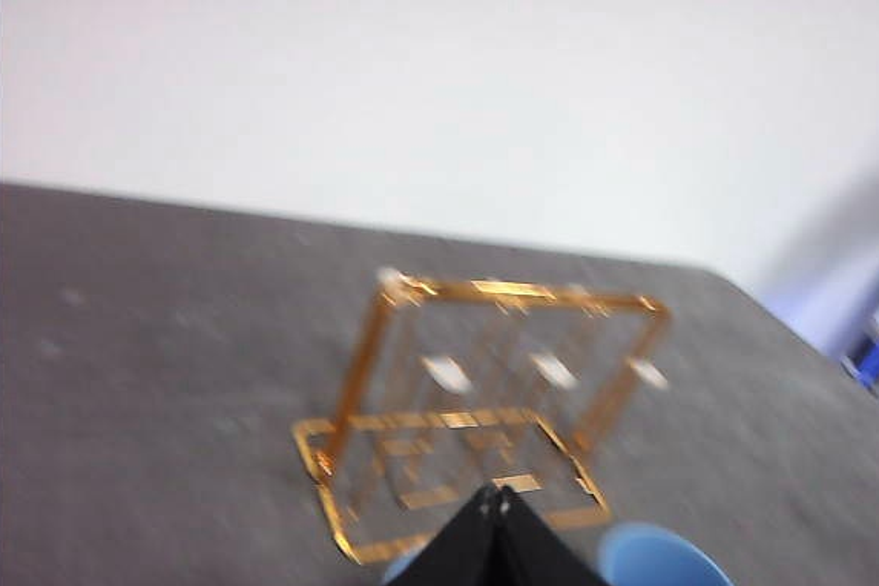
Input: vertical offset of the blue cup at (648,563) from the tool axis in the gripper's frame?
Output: Down: 18.2 cm.
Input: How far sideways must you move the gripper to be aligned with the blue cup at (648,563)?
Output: Right: 9.1 cm.
